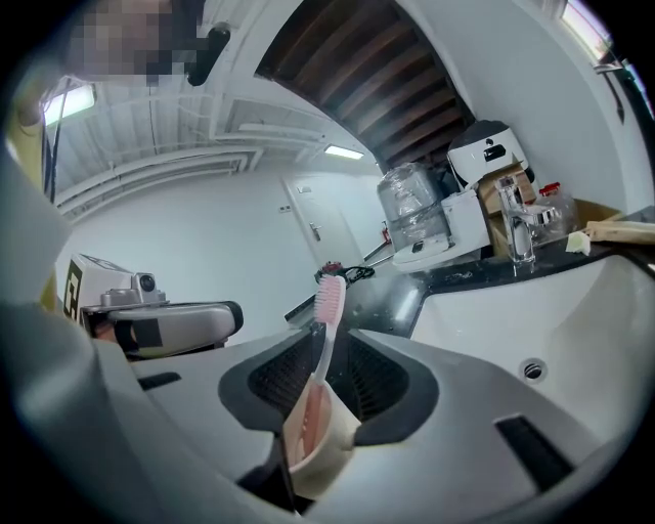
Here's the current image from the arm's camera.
measured depth of the spot at pixel [208, 234]:
1.62 m
the spot at pixel [231, 161] depth from viewpoint:
1.73 m
the spot at pixel [263, 277] or the spot at pixel [434, 256] in front:
The spot at pixel [434, 256]
the spot at pixel [248, 224] distance from lens:
1.97 m
distance from camera to the spot at pixel [376, 149]:
1.78 m
the spot at pixel [292, 132] depth estimate:
1.79 m
